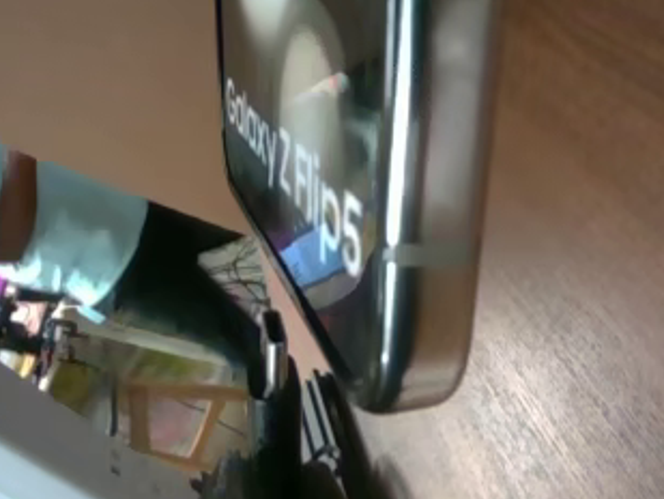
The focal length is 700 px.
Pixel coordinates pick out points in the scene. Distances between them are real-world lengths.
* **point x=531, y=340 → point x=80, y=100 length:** 55.3 centimetres
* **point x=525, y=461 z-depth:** 39.6 centimetres
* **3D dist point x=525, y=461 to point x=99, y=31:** 58.5 centimetres
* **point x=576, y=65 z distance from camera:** 45.5 centimetres
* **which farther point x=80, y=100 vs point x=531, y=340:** point x=80, y=100
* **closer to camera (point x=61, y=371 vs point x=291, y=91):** point x=291, y=91
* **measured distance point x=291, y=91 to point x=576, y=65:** 43.1 centimetres
